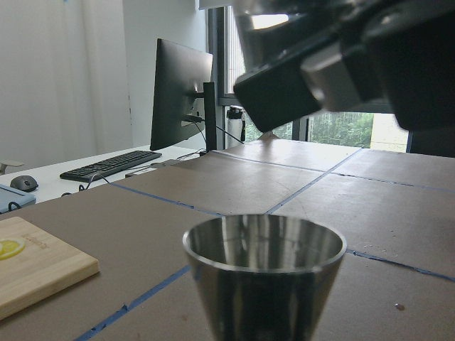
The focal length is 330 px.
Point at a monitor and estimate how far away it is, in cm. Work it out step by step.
Pixel: (181, 92)
Endpoints: (182, 140), (188, 48)
Size in pixels = √((188 − 182)² + (140 − 48)²) = 92 px
Physical size ≈ 31.0 cm
Distance from the camera = focal length × physical size / size in pixels = 330 × 31.0 / 92 = 111.2 cm
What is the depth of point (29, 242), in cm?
46.6
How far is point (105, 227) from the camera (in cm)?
55.7
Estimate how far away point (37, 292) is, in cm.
36.5
